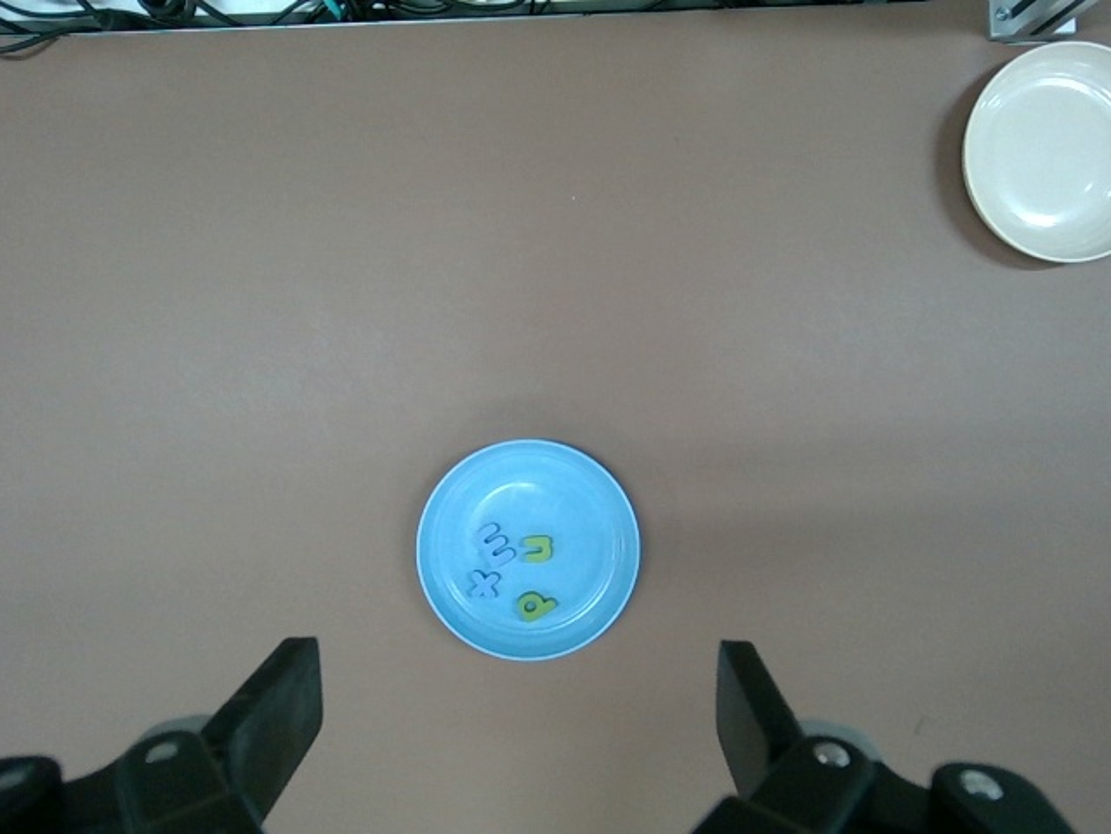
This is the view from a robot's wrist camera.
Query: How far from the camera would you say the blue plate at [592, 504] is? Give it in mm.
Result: 622 mm.
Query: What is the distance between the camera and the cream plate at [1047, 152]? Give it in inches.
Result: 25 in.
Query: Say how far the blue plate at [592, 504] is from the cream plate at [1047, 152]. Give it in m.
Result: 0.54 m.
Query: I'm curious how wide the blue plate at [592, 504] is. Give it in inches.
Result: 8 in.
